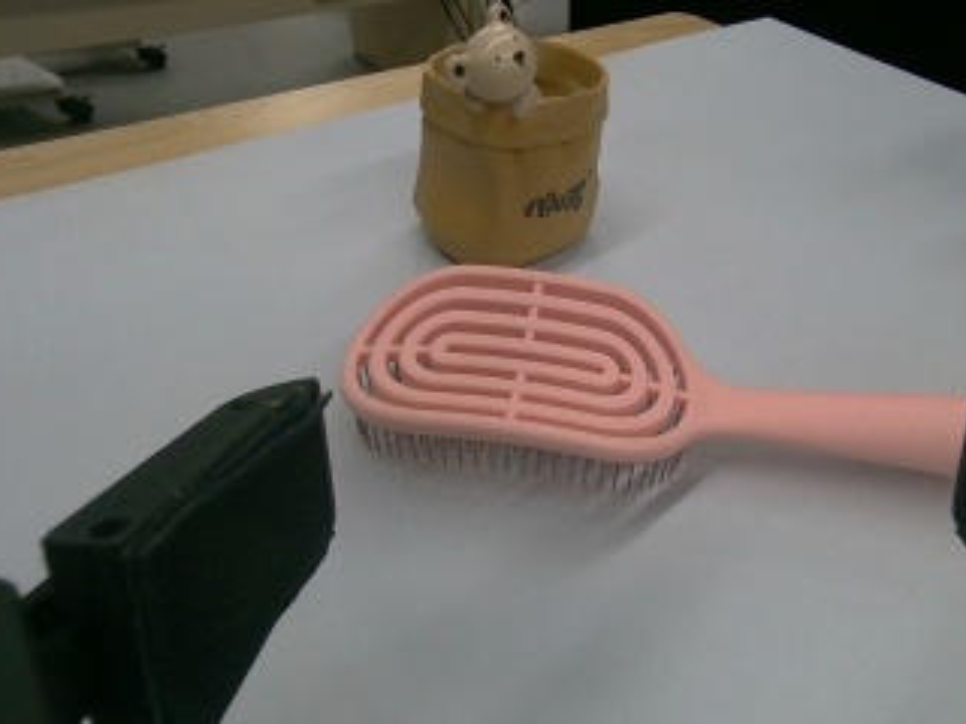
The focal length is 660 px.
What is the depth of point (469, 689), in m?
0.17
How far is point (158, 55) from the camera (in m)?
1.76
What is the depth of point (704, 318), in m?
0.29
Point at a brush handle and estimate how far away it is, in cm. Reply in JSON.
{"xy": [901, 429], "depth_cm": 21.7}
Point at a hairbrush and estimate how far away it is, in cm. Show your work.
Pixel: (523, 372)
Edge pixels: (642, 486), (665, 324)
Span in pixels = sqrt((665 - 642)^2 + (486 - 324)^2) = 164 px
True span ≈ 5.6 cm
Depth = focal length * true span / span in pixels = 660 * 5.6 / 164 = 22.5 cm
